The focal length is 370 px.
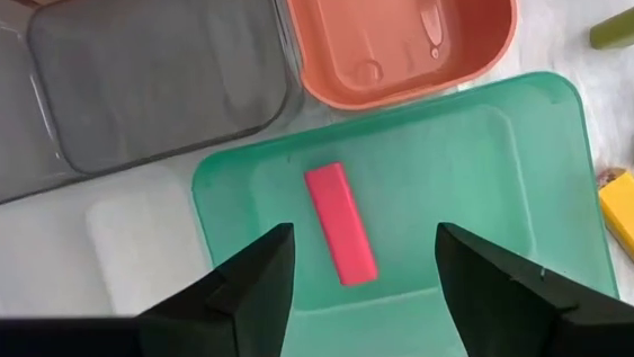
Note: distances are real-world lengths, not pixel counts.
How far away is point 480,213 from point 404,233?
0.050 meters

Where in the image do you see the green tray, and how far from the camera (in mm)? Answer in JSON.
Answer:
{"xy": [510, 178], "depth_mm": 229}

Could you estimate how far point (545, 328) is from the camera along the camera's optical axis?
5.9 cm

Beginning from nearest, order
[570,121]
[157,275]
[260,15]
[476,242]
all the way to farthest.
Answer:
[476,242], [570,121], [260,15], [157,275]

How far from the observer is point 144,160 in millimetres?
260

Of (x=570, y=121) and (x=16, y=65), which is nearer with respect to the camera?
(x=570, y=121)

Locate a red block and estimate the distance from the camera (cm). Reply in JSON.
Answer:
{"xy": [339, 223], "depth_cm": 23.1}

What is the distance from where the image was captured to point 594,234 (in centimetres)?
16.8

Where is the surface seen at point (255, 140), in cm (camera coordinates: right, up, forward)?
(-4.2, 2.6, 25.0)

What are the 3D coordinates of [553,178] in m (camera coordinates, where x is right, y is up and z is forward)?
(0.152, 0.000, 0.227)

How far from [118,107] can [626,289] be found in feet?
1.195

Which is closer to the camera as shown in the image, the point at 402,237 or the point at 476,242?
the point at 476,242

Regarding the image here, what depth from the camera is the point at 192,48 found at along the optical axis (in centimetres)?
25.0

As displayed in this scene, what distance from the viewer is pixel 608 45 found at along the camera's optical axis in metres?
0.206

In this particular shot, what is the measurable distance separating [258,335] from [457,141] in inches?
7.84

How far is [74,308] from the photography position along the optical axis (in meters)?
0.285

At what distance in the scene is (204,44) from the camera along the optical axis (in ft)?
0.817

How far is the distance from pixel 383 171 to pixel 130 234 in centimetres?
18.9

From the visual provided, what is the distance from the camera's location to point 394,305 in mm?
239
